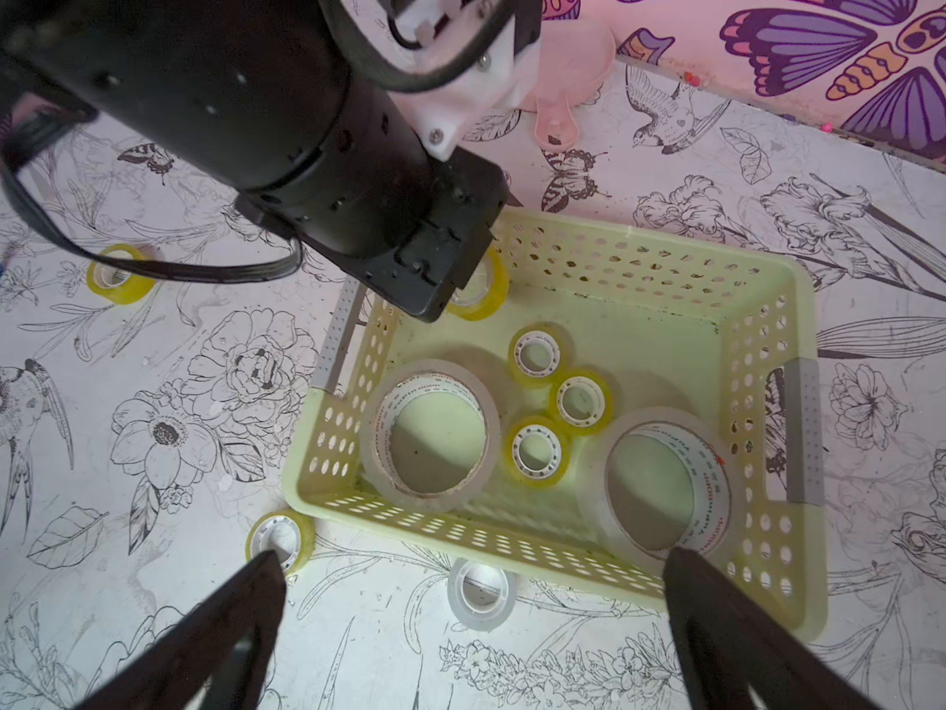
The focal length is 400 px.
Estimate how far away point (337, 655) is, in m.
0.275
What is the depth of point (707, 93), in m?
0.413
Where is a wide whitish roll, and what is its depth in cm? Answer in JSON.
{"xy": [431, 431], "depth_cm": 31.7}
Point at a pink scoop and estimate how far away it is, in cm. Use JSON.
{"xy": [569, 68], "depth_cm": 42.0}
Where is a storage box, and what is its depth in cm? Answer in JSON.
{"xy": [614, 255], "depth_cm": 30.1}
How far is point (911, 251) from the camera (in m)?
0.352
